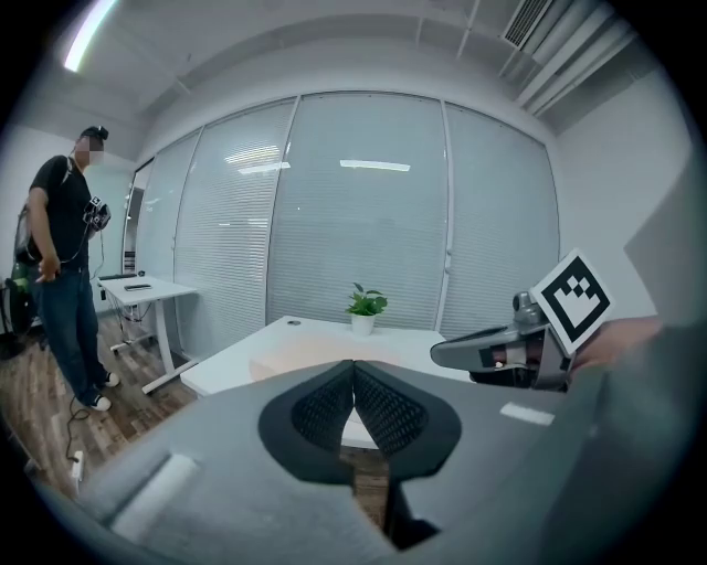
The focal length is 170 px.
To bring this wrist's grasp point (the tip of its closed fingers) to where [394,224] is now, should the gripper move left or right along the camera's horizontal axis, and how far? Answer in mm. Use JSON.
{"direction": "right", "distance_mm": 236}

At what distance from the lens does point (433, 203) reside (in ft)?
2.953

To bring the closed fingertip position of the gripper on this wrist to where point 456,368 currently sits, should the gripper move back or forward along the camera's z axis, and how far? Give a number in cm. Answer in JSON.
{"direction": "forward", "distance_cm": 4.6}

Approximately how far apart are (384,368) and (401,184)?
3.490ft

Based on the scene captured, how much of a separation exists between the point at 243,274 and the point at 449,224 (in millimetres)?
1352

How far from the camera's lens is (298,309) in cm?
100.7

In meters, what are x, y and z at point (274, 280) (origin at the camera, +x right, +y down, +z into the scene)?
(-0.498, 0.005, 1.007)

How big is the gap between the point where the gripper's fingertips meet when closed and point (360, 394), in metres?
0.025

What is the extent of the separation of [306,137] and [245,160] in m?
0.493

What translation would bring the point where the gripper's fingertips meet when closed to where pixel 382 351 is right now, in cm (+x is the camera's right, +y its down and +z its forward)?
(9.9, 20.3, 45.6)

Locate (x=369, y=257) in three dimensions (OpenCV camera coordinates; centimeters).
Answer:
(9.6, -12.9, 95.1)

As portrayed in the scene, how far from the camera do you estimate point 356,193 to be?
930 mm

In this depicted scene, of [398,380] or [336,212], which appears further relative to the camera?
[336,212]

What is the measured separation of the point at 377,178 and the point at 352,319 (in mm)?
828

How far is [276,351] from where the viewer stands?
1.609 feet

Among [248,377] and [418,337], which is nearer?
[248,377]

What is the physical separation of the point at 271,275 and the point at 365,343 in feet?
2.428

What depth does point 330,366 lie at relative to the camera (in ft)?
0.313

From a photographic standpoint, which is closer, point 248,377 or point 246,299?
point 248,377

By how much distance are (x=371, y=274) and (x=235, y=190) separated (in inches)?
45.02

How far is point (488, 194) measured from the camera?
0.863 metres

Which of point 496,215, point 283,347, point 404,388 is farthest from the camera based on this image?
point 496,215

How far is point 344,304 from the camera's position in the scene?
0.981m

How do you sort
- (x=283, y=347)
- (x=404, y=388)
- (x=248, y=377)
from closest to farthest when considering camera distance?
1. (x=404, y=388)
2. (x=248, y=377)
3. (x=283, y=347)

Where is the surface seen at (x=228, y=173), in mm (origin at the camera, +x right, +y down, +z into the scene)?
(-965, -825, 986)

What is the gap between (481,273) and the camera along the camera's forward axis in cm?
90.6

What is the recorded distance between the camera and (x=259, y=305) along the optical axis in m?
1.015
